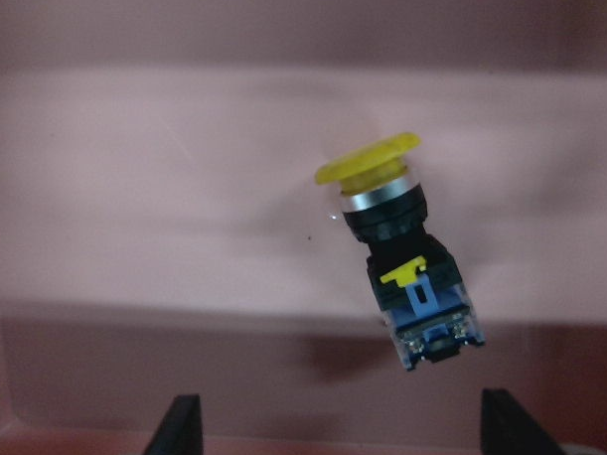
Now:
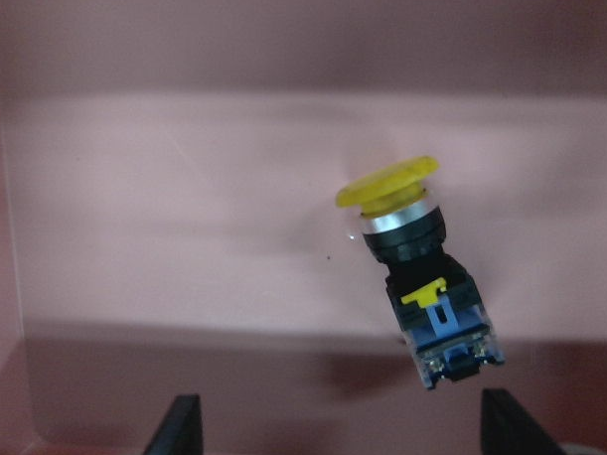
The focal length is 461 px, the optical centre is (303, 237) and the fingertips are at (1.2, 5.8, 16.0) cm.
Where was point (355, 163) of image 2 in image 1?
[337, 141]
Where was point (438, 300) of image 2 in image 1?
[417, 279]
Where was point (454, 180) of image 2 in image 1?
[437, 159]
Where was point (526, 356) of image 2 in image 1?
[509, 338]
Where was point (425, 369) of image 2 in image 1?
[405, 349]
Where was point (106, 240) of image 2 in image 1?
[86, 224]
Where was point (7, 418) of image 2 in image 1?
out of view
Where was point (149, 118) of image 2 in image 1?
[132, 95]
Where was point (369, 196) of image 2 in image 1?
[348, 172]
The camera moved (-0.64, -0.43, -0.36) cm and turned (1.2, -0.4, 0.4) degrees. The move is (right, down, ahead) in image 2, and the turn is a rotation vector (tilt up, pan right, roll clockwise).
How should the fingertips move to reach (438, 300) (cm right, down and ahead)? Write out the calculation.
Match in image 1: (417, 279)
Lens distortion: small
With the camera's turn undone = (417, 279) rotated by (-1.2, 0.4, -0.4) degrees = (421, 288)
Disparity in x = 421 − 438 = -17 px
Pixels from centre = 421 − 303 = 118 px
Depth = (focal length × move right − pixels from centre × move ahead) / disparity = (461 × (-0.64) − 118 × (-0.36)) / (-17) = (-295.04 − (-42.48)) / (-17) = -252.56 / (-17) = 14.9 cm
Right of the camera = (x − centre x) × depth / focal length = (438 − 303) × 14.9 / 461 = 4.4 cm
Down from the camera = (y − centre y) × depth / focal length = (300 − 237) × 14.9 / 461 = 2.0 cm
Offset = (right, down, depth) − fingertips = (4.4, 2.0, 14.9) − (1.2, 5.8, 16.0) = (3.2, -3.8, -1.1) cm
Would the fingertips close on that exact spot? no
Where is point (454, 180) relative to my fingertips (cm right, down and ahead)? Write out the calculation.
Match in image 1: (437, 159)
Lens distortion: small
With the camera's turn undone = (437, 159) rotated by (-1.2, 0.4, -0.4) degrees = (440, 168)
Disparity in x = 440 − 454 = -14 px
Pixels from centre = 440 − 303 = 137 px
Depth = (focal length × move right − pixels from centre × move ahead) / disparity = (461 × (-0.64) − 137 × (-0.36)) / (-14) = (-295.04 − (-49.32)) / (-14) = -245.72 / (-14) = 17.6 cm
Right of the camera = (x − centre x) × depth / focal length = (454 − 303) × 17.6 / 461 = 5.8 cm
Down from the camera = (y − centre y) × depth / focal length = (180 − 237) × 17.6 / 461 = -2.2 cm
Offset = (right, down, depth) − fingertips = (5.8, -2.2, 17.6) − (1.2, 5.8, 16.0) = (4.6, -8.0, 1.6) cm
Would the fingertips close on that exact spot? no
